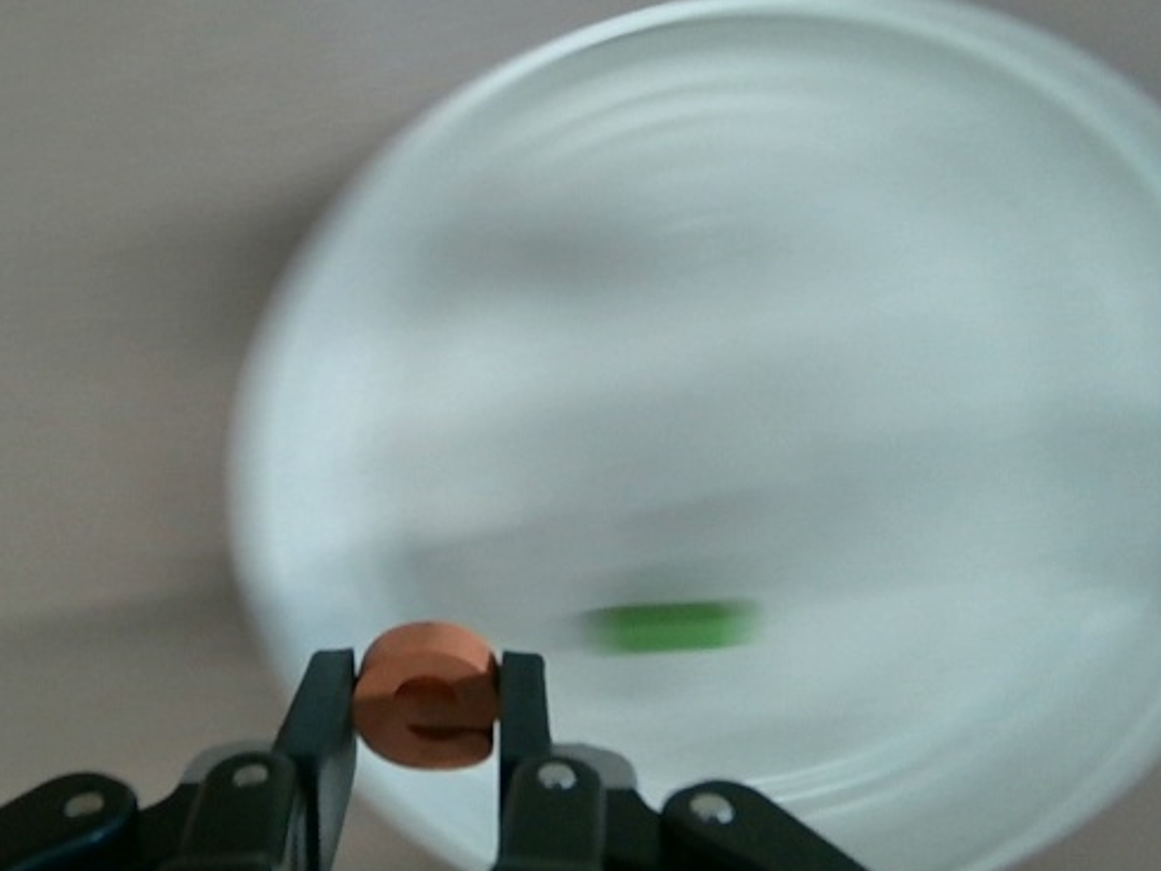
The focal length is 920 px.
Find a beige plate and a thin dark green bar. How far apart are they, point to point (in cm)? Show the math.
Beige plate: at (794, 279), depth ≈ 18.8 cm
Thin dark green bar: at (671, 629), depth ≈ 20.3 cm
Difference across the image ≈ 7.9 cm
Depth difference = 20.3 - 18.8 = 1.5 cm
Distance = sqrt(difference across the image^2 + depth difference^2) = sqrt(7.9^2 + 1.5^2) = 8.0 cm
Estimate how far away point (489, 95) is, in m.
0.162
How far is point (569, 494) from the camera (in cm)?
20.2
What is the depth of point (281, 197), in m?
0.192
